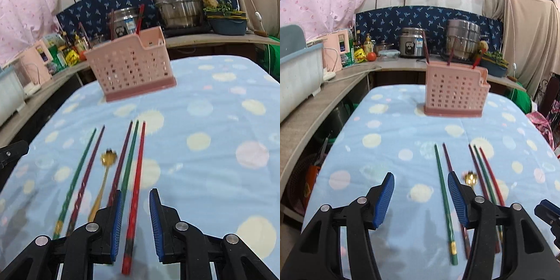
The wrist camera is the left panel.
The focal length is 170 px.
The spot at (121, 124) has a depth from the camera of 32 cm.
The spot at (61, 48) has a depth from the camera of 106 cm.
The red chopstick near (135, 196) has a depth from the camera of 19 cm.
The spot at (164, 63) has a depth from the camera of 35 cm.
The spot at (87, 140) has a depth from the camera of 32 cm.
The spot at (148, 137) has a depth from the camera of 27 cm.
